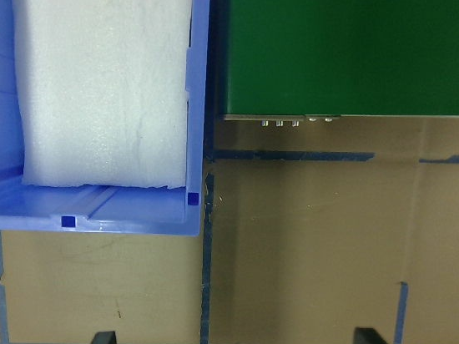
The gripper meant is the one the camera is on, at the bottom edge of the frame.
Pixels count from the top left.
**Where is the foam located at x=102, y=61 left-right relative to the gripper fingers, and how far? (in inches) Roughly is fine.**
4 inches to the left

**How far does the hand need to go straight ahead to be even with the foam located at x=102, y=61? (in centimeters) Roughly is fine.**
~24 centimeters

